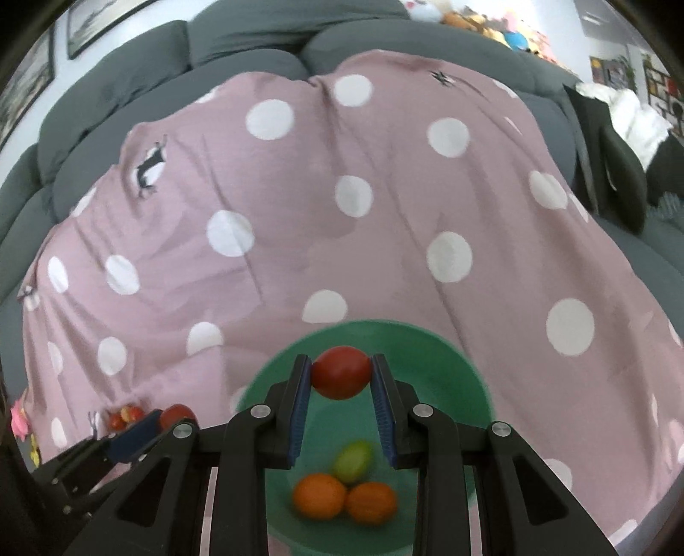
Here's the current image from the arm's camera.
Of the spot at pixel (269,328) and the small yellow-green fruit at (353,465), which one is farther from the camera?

The spot at pixel (269,328)

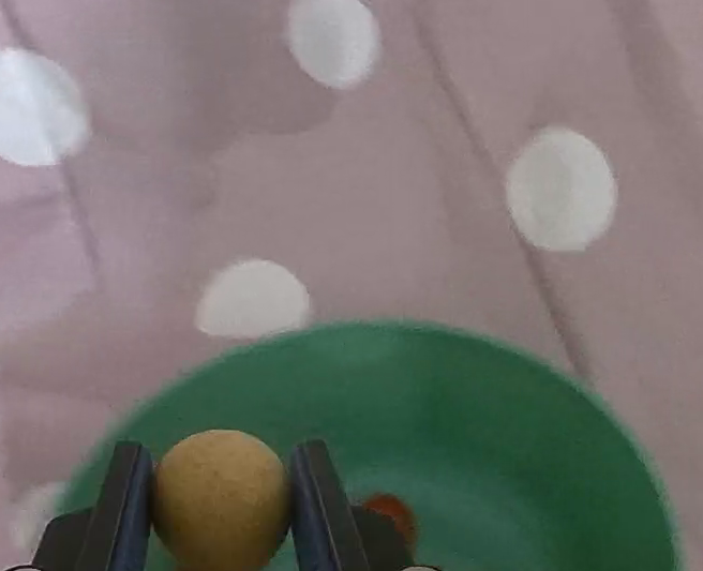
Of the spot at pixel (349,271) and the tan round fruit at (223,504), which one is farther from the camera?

The spot at pixel (349,271)

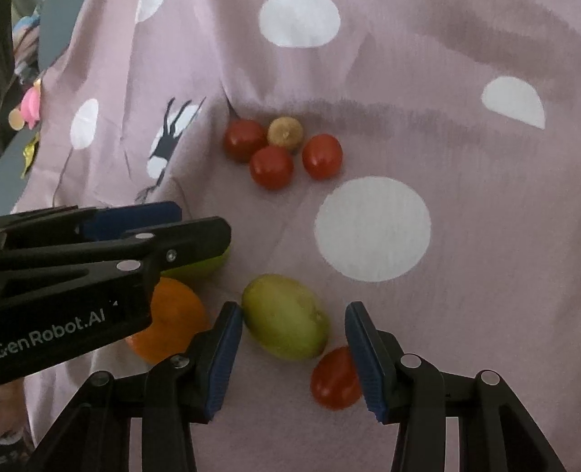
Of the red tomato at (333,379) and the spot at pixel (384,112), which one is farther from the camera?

The spot at pixel (384,112)

